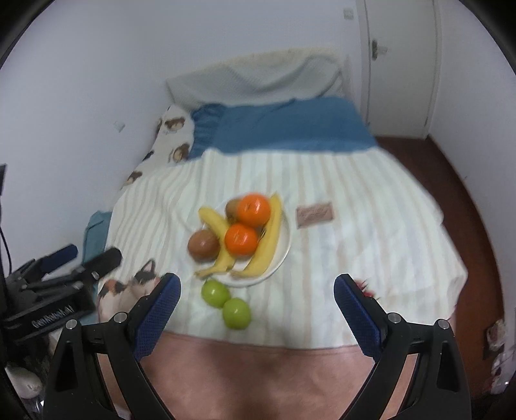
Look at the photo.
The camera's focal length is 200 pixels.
Prompt: Planning a pinch grasp on the orange fruit located at (253, 209): how wide is it?
Response: 6.1 centimetres

Prompt: I need the actual distance from the green apple located at (235, 311) to the orange fruit located at (253, 209), not the on-screen one.
Response: 18.2 centimetres

Prompt: distance camera the white plate
Response: 38.6 centimetres

Prompt: what depth is the brown label at
Response: 38.2 centimetres

